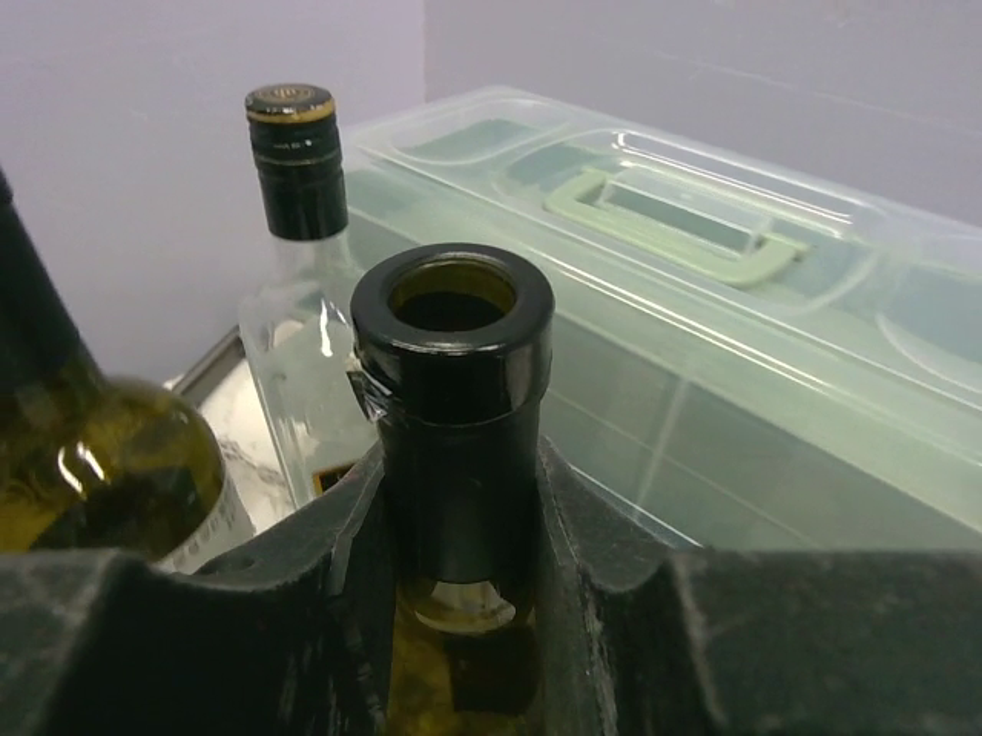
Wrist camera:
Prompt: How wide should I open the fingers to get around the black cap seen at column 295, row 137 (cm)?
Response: 2.8 cm

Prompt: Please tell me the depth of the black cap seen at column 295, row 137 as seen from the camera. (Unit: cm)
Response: 18.8 cm

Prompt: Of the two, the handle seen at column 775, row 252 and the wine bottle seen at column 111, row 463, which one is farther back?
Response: the handle

